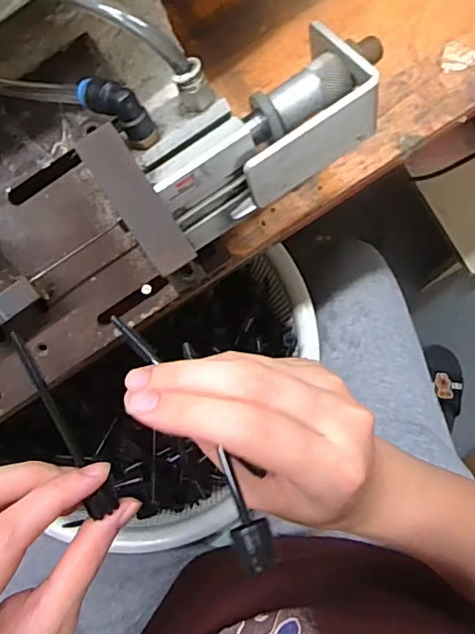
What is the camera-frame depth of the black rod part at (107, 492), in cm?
23.1
